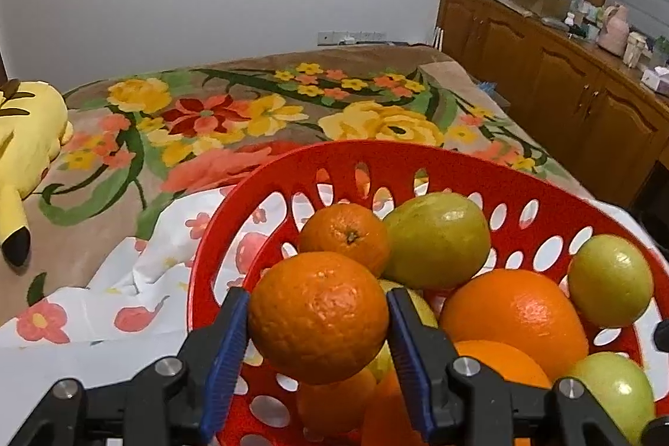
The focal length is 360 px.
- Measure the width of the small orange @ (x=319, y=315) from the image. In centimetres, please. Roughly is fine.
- My estimate is 4 centimetres.
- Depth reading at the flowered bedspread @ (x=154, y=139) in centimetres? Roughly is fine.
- Its depth is about 83 centimetres.
